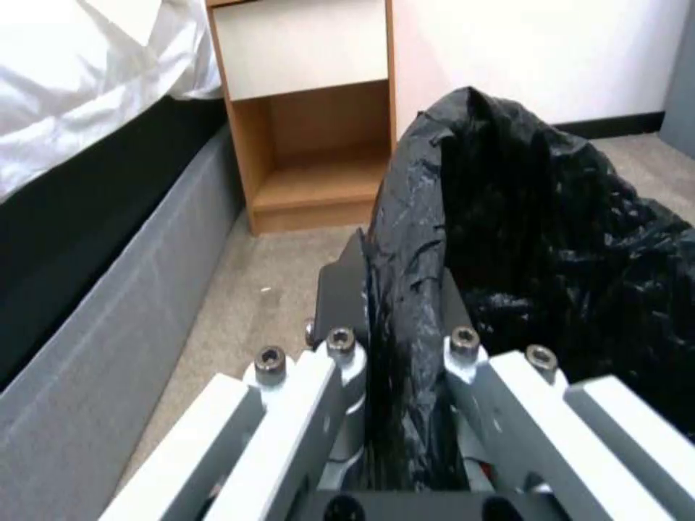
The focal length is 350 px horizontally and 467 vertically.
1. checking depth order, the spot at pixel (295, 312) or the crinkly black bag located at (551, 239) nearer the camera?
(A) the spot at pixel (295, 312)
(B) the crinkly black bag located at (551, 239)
B
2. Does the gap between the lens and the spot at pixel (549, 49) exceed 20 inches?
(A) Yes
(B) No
A
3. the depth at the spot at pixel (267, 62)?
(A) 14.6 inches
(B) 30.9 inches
B
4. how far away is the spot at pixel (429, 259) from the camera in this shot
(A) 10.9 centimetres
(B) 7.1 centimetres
A
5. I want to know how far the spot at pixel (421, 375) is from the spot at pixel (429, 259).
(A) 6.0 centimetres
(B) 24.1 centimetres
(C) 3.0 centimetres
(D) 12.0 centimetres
C
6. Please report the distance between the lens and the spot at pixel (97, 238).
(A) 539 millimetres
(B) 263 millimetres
A
